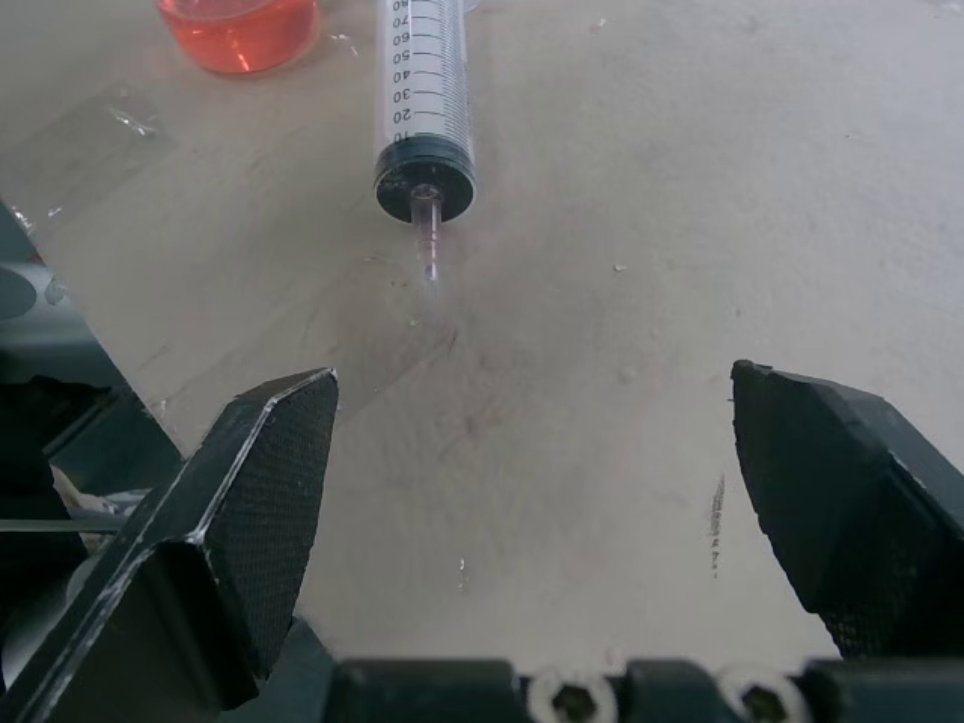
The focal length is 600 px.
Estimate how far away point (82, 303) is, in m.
0.203
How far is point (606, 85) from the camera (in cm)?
24.1
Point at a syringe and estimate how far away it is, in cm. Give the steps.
Location: (424, 146)
Endpoints: (377, 140), (472, 140)
Apparent size = 472 - 377 = 95 px
Actual size: about 3.2 cm
Distance = focal length * actual size / apparent size = 600 * 3.2 / 95 = 20.2 cm
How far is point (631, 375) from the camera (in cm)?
18.4
